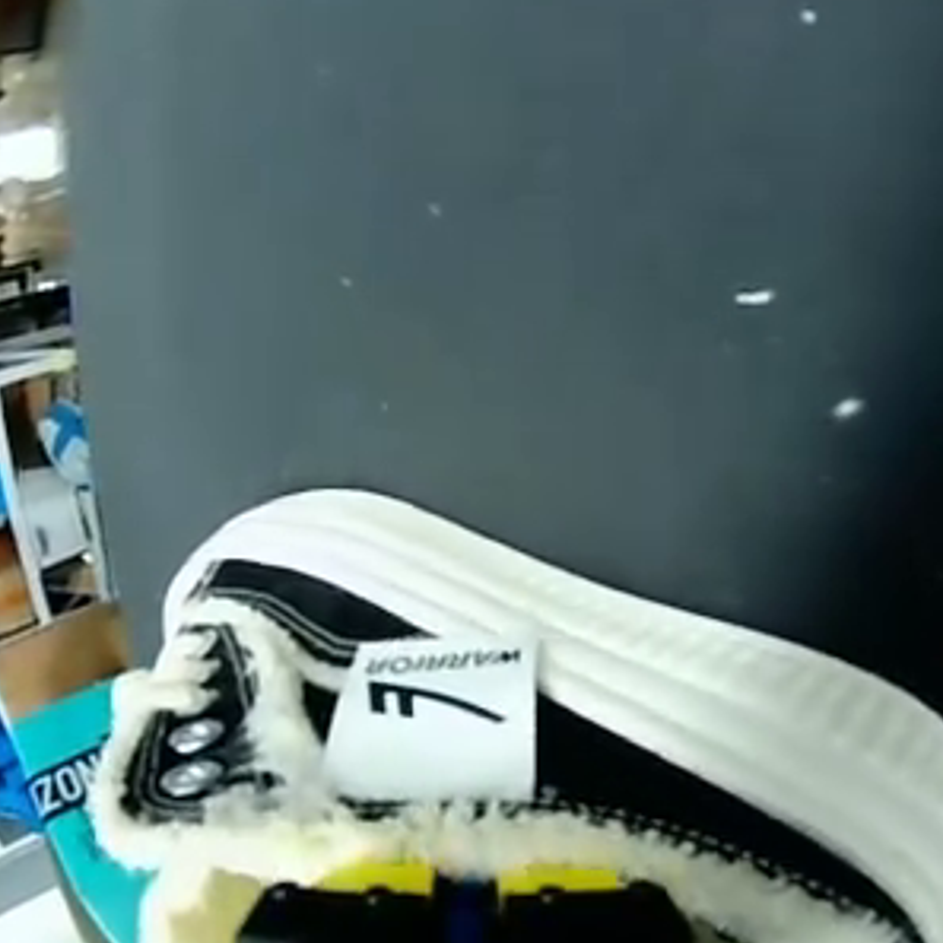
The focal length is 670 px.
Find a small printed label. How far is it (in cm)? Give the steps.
Location: (430, 722)
Endpoints: (334, 719), (535, 719)
Size in pixels = 535 - 334 = 201 px
Physical size ≈ 3.5 cm
Depth = focal length × physical size / size in pixels = 670 × 3.5 / 201 = 11.7 cm
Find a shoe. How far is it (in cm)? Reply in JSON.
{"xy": [725, 766], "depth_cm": 8.9}
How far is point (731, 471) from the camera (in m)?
0.109
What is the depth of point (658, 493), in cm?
12.2
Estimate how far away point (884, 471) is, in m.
0.088
